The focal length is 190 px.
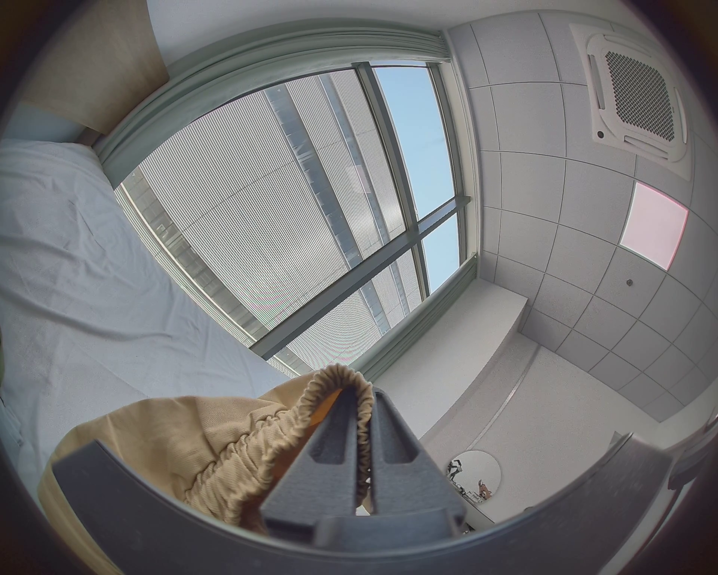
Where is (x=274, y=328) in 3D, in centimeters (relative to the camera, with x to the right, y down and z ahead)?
(-63.2, 30.0, 137.0)

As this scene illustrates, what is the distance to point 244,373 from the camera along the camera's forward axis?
86.7cm

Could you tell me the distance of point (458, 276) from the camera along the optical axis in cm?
224.6

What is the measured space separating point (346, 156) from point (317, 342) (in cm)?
142.5

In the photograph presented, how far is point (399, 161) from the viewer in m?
1.350

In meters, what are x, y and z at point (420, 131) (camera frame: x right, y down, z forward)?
(0.554, -1.404, 1.409)

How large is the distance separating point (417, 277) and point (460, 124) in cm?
168.1

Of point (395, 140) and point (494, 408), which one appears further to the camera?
point (494, 408)

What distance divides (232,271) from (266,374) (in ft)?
2.215

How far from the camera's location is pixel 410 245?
66.07 inches

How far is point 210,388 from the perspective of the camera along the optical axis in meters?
0.554

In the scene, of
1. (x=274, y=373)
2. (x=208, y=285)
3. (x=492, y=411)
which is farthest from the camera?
(x=492, y=411)

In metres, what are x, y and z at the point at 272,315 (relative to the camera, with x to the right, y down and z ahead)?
(-0.620, 0.195, 1.327)

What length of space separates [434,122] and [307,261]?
1.794 metres

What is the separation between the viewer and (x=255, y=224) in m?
1.032

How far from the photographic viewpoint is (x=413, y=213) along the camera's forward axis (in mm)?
1663

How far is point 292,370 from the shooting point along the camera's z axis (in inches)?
59.42

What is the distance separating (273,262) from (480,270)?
2.643m

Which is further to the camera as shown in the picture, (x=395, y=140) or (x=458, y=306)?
(x=458, y=306)

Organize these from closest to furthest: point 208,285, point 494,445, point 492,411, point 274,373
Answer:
point 208,285
point 274,373
point 494,445
point 492,411

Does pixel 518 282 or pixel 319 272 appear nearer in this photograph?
pixel 319 272

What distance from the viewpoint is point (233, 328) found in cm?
116.1

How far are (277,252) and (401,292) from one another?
4.143ft
